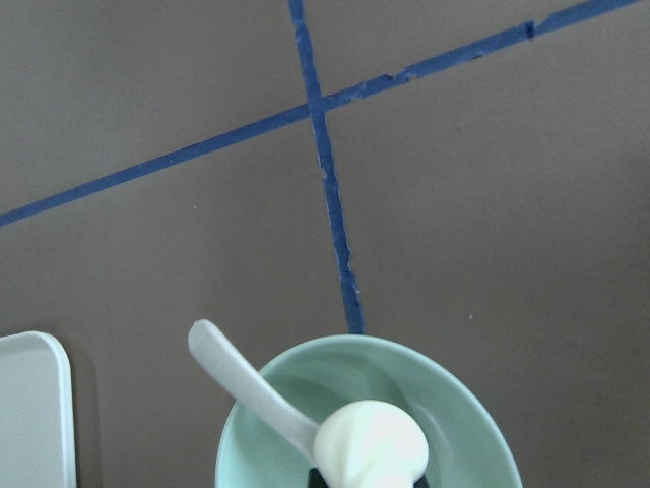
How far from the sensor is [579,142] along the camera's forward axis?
0.238 m

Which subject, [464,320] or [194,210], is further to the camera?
[194,210]

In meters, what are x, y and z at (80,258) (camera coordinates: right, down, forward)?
(-0.185, 0.012, 0.354)

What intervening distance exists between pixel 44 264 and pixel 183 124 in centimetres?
16.0

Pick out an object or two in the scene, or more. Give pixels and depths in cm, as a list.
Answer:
- bowl [469, 439]: 21.8 cm

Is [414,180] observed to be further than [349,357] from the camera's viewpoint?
Yes

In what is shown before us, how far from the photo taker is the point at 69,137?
14.79 inches

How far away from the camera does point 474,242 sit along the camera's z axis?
9.87 inches

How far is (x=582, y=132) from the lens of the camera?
23.8cm

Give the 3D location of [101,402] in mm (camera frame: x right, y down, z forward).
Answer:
(-158, 112, 329)

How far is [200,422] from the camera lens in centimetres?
29.8

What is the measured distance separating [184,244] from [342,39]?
0.170 m

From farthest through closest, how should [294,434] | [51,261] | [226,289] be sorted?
1. [51,261]
2. [226,289]
3. [294,434]

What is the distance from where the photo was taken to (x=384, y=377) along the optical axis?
0.778 feet

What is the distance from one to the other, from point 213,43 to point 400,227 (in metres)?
0.193

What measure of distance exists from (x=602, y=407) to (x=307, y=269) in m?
0.167

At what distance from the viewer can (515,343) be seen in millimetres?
237

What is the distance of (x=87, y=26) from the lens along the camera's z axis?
1.263 feet
